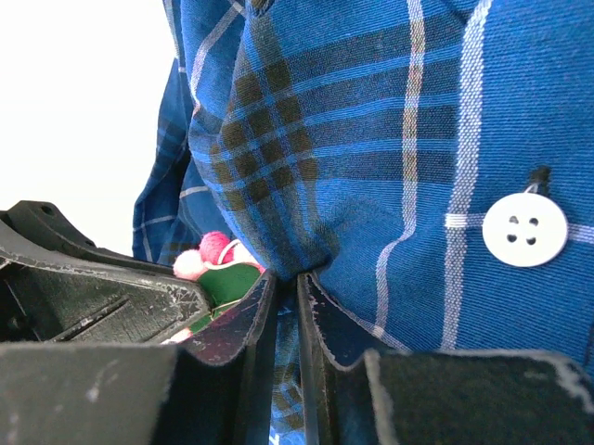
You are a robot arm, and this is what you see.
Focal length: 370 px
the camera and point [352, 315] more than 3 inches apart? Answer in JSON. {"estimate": true}
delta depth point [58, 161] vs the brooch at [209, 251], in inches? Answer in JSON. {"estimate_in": 9.6}
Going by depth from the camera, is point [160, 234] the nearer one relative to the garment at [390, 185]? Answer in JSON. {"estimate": false}
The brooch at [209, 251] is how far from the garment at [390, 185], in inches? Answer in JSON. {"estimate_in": 3.4}
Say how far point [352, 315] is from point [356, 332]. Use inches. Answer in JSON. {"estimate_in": 1.0}
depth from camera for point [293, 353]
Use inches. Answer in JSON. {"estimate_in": 5.6}
